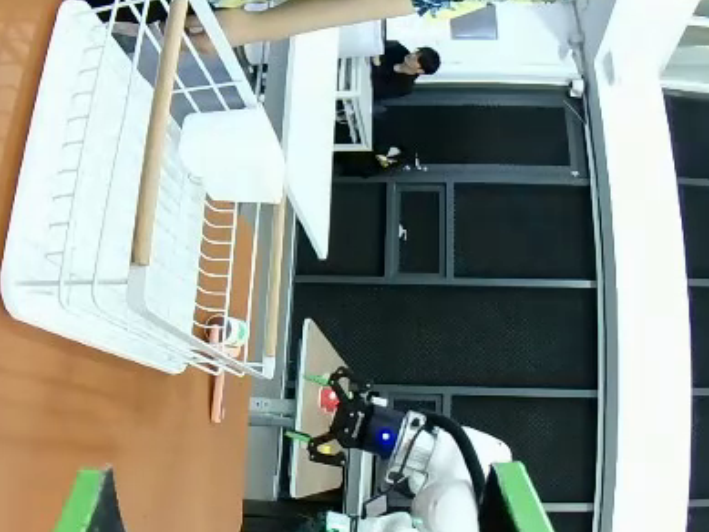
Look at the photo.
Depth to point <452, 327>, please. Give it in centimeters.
328.6
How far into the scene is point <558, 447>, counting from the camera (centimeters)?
304.7
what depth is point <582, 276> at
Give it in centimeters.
330.6
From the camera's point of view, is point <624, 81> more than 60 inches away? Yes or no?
Yes.
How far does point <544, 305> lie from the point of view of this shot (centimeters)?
328.2
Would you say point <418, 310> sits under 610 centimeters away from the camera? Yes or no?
Yes.
